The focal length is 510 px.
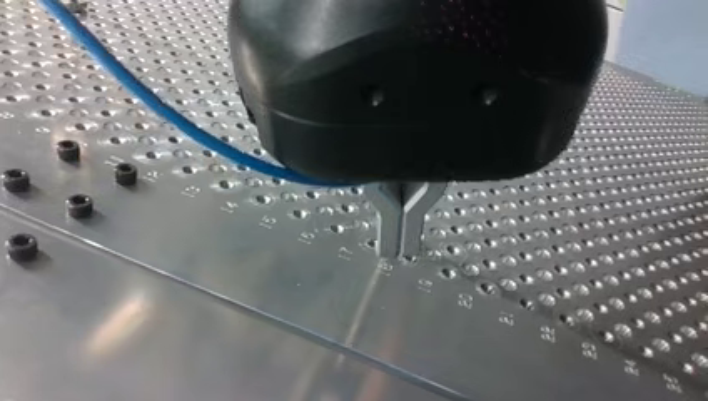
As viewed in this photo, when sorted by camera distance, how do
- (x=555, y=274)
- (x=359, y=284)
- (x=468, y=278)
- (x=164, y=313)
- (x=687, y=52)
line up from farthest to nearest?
(x=687, y=52)
(x=555, y=274)
(x=468, y=278)
(x=359, y=284)
(x=164, y=313)

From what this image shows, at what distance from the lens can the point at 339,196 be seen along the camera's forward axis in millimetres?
277

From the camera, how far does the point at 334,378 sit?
182mm

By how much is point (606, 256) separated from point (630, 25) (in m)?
0.968

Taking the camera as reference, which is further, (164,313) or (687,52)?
(687,52)

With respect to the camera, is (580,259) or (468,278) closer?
(468,278)

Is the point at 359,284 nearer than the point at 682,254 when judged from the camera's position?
Yes

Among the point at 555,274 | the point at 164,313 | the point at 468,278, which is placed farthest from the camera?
the point at 555,274

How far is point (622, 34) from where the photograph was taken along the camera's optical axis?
3.518 ft

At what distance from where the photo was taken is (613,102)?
0.600m

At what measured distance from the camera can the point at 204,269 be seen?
206 millimetres

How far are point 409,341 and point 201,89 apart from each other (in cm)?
21.9

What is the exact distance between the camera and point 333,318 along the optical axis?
20.5 centimetres

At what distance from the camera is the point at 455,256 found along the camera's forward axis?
26.1 centimetres

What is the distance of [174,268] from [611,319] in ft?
0.689

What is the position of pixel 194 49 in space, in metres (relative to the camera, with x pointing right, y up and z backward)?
(-0.122, 0.121, -0.379)

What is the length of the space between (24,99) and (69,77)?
1.53 inches

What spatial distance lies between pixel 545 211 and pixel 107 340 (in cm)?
26.3

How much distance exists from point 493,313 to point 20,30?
0.336 metres

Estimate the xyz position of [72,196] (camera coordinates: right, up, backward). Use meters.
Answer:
(-0.119, 0.006, -0.212)

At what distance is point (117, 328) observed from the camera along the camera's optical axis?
17.4 cm

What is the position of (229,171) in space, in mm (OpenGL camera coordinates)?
(-67, 21, -266)

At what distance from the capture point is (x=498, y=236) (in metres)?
0.289
